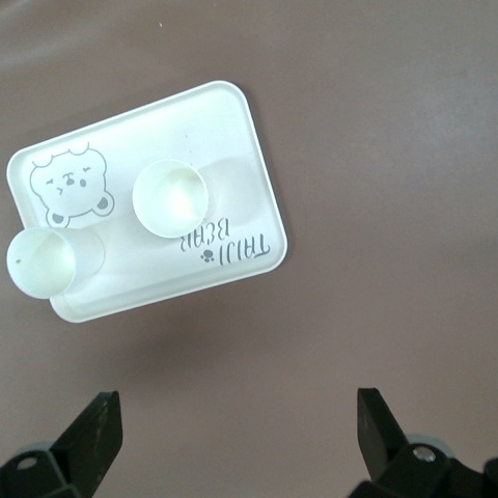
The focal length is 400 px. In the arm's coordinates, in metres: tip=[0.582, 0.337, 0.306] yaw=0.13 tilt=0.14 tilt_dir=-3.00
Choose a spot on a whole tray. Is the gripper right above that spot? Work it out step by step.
Whole tray: pixel (232, 136)
Spot straight below the gripper: (291, 270)
Gap right in the picture ≈ -0.064 m
Gap up in the picture ≈ 0.155 m
Picture right, in the arm's axes = (cos(yaw), sin(yaw)) = (cos(0.13), sin(0.13)) = (0.992, 0.130)
Picture up, in the arm's axes = (-sin(yaw), cos(yaw)) = (-0.130, 0.992)
Move = gap right · picture right + gap up · picture up = -0.064 · (0.992, 0.130) + 0.155 · (-0.130, 0.992) = (-0.084, 0.145) m
Goal = tip + move = (0.582, 0.337) + (-0.084, 0.145) = (0.498, 0.482) m
Distance to move = √((-0.084)² + 0.145²) = 0.168 m
Lined up (within 0.02 m)? 0.168 ≥ 0.02, so no
